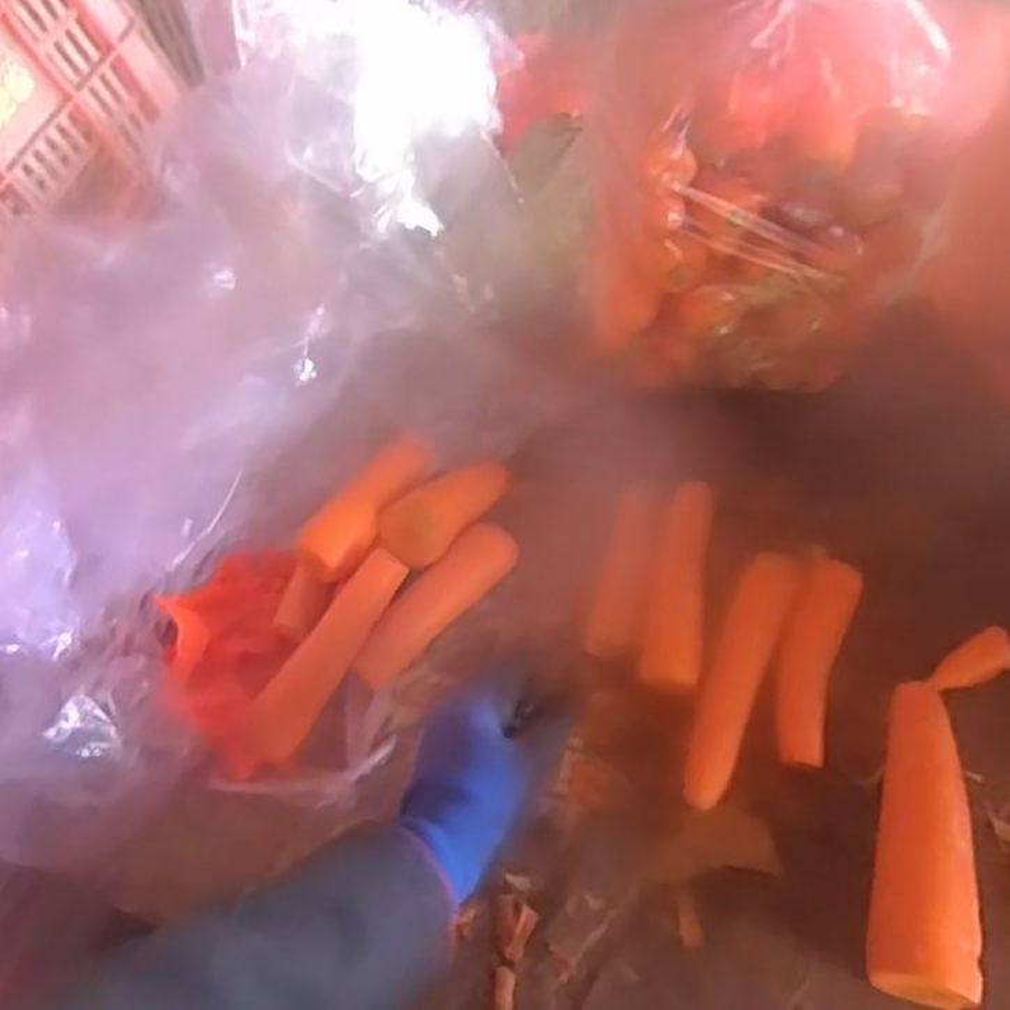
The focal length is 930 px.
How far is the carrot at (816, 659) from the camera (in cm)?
64.2
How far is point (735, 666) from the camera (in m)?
0.620
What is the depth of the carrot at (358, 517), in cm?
68.1
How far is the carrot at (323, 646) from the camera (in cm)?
64.2
